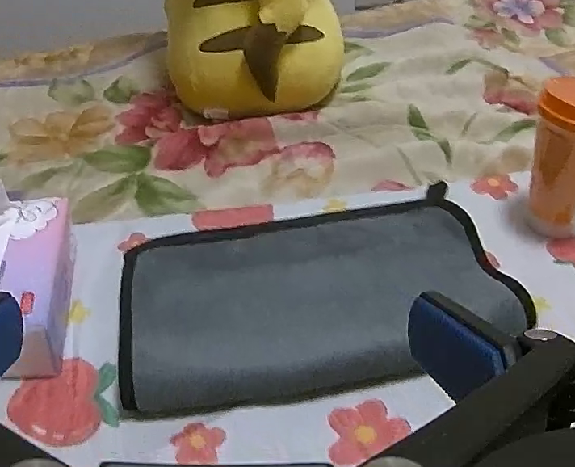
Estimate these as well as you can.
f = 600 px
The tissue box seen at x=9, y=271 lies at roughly 41.3cm from the camera.
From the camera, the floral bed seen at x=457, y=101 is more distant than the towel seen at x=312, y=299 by 32.9cm.
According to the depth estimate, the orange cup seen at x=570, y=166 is 49.4cm from the camera.
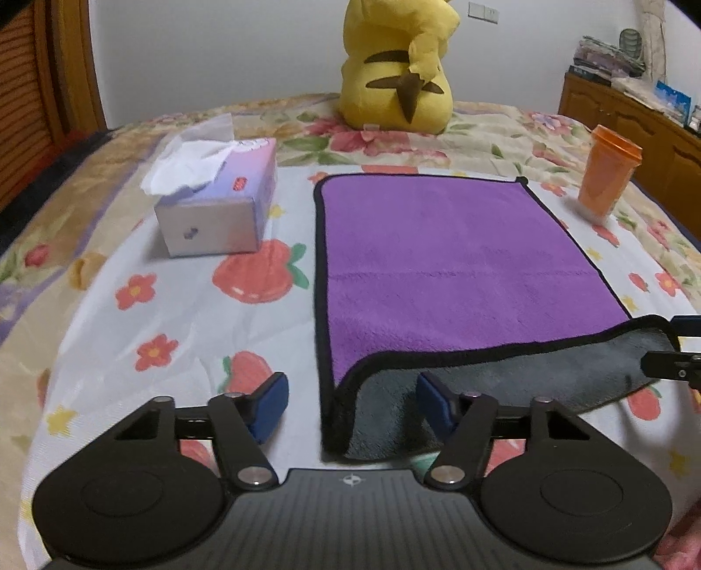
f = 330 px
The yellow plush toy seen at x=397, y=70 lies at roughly 49.8cm from the camera.
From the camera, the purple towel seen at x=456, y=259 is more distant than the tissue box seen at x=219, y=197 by 4.1cm.
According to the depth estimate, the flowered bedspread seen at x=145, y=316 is 22.2cm from the camera.
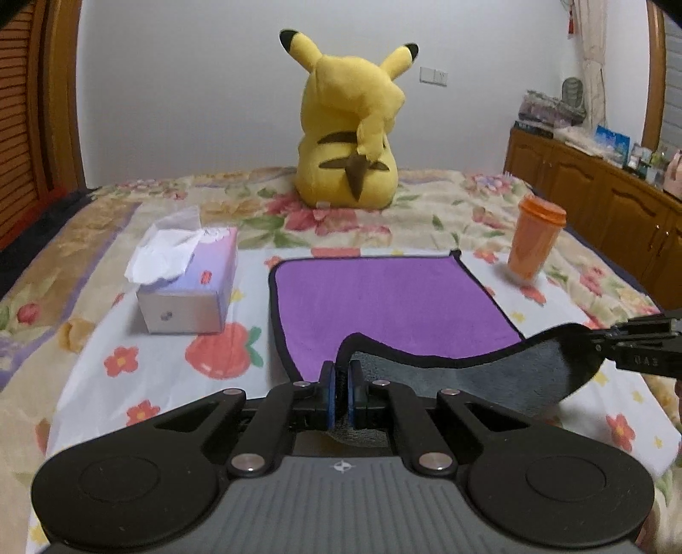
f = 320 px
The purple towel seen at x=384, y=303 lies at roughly 39.0cm from the camera.
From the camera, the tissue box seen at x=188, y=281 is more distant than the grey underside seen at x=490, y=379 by 7.0cm.
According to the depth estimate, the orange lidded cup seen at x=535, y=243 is 42.3cm from the camera.
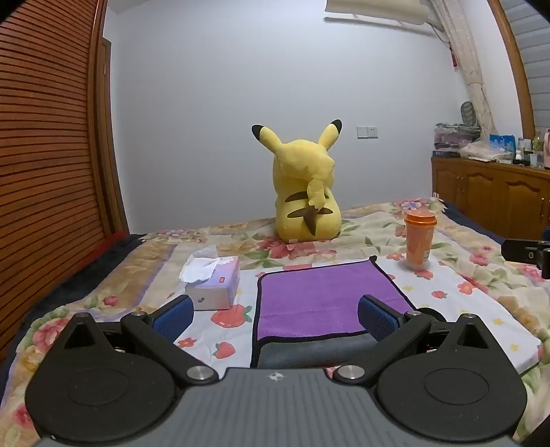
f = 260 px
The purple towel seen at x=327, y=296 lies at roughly 51.5cm from the camera.
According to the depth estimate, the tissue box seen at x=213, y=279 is 51.0cm from the camera.
